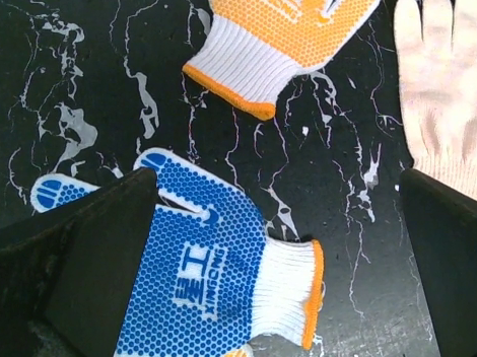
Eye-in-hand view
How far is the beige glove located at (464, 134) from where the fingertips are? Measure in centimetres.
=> around 25.3 cm
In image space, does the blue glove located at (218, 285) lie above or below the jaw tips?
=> below
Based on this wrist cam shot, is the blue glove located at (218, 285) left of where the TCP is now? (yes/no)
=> yes
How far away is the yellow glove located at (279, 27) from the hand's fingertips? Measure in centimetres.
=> around 19.3 cm
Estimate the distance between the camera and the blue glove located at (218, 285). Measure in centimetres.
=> around 28.0 cm
